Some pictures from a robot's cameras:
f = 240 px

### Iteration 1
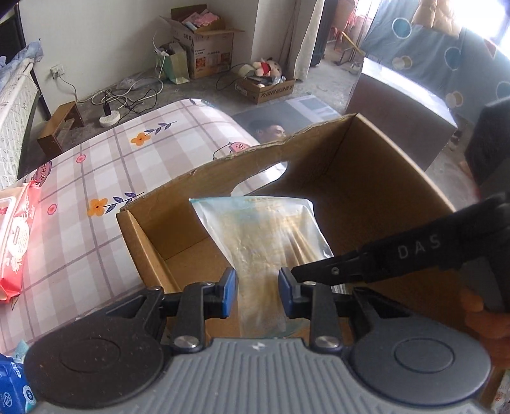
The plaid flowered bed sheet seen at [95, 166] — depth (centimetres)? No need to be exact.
31 centimetres.

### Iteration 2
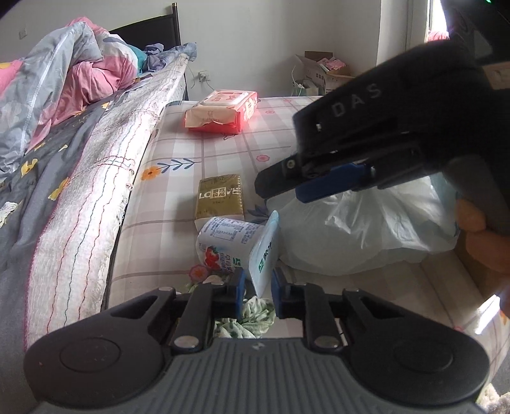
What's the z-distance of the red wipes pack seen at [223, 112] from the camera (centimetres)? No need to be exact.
41 centimetres.
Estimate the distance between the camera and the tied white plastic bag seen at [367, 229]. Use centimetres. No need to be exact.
19 centimetres.
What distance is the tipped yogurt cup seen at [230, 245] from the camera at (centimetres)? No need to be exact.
19 centimetres.
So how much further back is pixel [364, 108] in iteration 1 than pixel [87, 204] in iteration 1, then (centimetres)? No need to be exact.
70 centimetres.
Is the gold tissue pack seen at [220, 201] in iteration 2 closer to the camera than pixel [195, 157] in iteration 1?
Yes.
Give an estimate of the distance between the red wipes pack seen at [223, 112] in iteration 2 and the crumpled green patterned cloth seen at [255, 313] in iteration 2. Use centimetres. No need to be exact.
37 centimetres.
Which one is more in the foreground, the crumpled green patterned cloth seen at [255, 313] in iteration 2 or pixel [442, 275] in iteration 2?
The crumpled green patterned cloth seen at [255, 313] in iteration 2.
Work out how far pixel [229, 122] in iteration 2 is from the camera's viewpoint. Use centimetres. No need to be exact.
42 centimetres.
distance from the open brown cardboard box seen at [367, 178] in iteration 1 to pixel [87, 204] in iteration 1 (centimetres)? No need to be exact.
39 centimetres.
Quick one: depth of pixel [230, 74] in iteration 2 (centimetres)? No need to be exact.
167 centimetres.
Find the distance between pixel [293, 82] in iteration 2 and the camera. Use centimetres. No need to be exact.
165 centimetres.
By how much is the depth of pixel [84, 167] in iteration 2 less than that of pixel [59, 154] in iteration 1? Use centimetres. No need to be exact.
55 centimetres.
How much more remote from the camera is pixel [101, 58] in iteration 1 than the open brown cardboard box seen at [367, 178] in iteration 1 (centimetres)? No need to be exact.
76 centimetres.
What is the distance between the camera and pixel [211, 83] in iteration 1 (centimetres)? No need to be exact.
132 centimetres.
